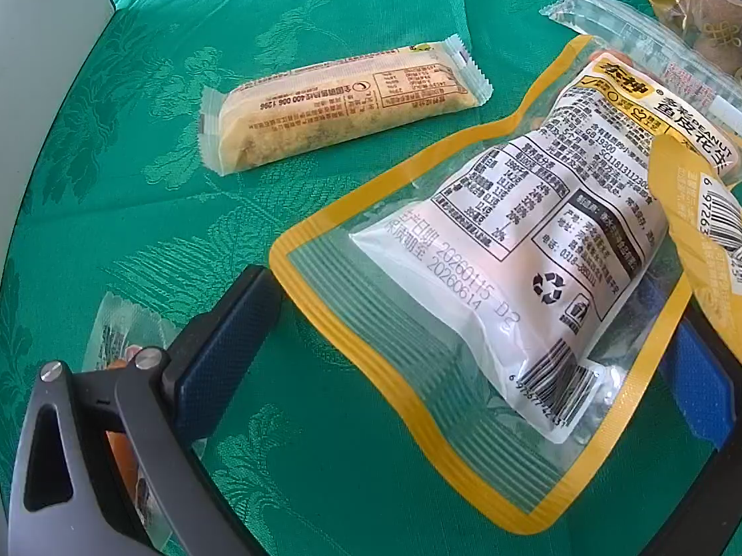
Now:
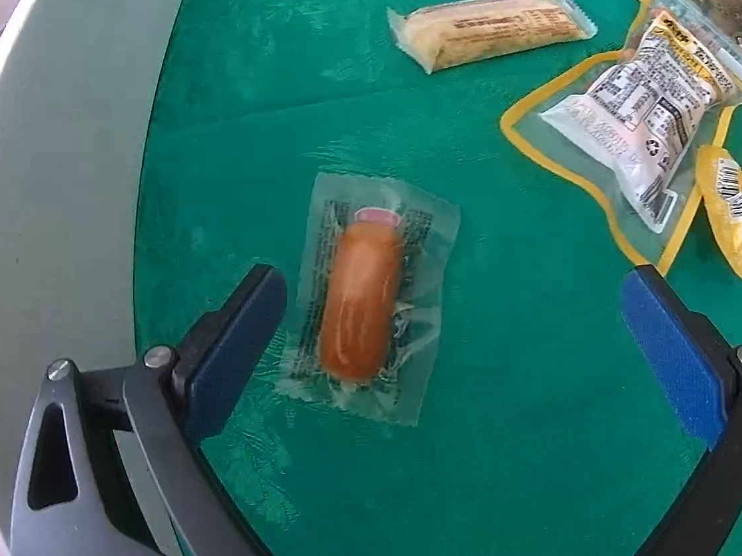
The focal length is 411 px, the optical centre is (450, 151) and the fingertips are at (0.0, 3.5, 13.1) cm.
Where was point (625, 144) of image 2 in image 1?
[485, 286]
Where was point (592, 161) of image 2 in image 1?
[424, 318]
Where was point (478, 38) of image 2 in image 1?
[292, 121]
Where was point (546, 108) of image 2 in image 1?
[360, 227]
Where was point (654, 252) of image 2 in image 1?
[538, 485]
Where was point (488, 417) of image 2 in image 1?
out of view
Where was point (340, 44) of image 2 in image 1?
[169, 134]
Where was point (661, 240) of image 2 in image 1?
[563, 458]
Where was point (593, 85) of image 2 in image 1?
[447, 182]
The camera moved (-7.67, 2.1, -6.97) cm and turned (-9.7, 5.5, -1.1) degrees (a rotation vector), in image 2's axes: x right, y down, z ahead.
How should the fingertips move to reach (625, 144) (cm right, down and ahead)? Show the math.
Same point in image 1: (485, 286)
Lens distortion: small
Corrected for the turn = (485, 286) rotated by (9.7, -5.5, 1.1) degrees = (443, 212)
Parallax in x = 443 - 625 = -182 px
Pixels from centre = 443 - 450 = -7 px
Depth = (focal length · move right - pixels from centre · move ahead) / parallax = (411 · (-7.67) - (-7) · (-6.97)) / (-182) = (-3152.37 - 48.79) / (-182) = -3201.16 / (-182) = 17.6 cm
Right of the camera ≈ 8.0 cm
Down from the camera ≈ -0.3 cm
Offset = (right, down, depth) - fingertips = (8.0, -0.3, 17.6) - (0.0, 3.5, 13.1) = (8.0, -3.8, 4.5) cm
Would closing now pinch that exact spot? no
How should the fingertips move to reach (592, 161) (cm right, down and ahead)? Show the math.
Same point in image 1: (424, 318)
Lens distortion: small
Corrected for the turn = (424, 318) rotated by (9.7, -5.5, 1.1) degrees = (384, 242)
Parallax in x = 384 - 592 = -208 px
Pixels from centre = 384 - 450 = -66 px
Depth = (focal length · move right - pixels from centre · move ahead) / parallax = (411 · (-7.67) - (-66) · (-6.97)) / (-208) = (-3152.37 - 460.02) / (-208) = -3612.39 / (-208) = 17.4 cm
Right of the camera ≈ 6.3 cm
Down from the camera ≈ 0.5 cm
Offset = (right, down, depth) - fingertips = (6.3, 0.5, 17.4) - (0.0, 3.5, 13.1) = (6.3, -3.0, 4.3) cm
Would closing now pinch that exact spot? no
